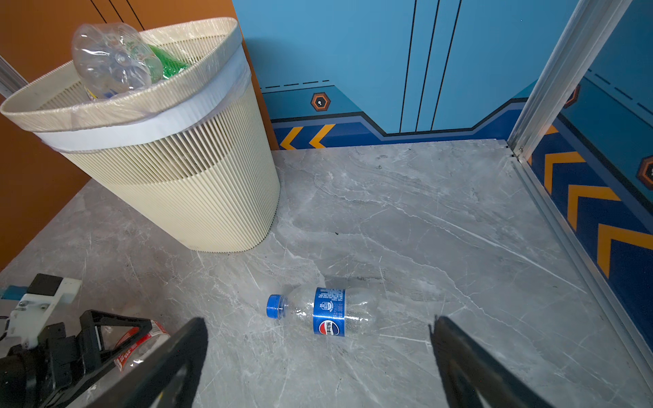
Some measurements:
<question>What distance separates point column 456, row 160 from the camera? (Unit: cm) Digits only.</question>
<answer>50.6</answer>
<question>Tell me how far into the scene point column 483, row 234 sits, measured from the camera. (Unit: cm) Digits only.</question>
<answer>39.3</answer>
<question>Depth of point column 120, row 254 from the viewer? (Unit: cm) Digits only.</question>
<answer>48.7</answer>
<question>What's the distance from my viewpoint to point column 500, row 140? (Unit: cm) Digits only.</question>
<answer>53.0</answer>
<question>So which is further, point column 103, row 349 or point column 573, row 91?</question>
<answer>point column 573, row 91</answer>
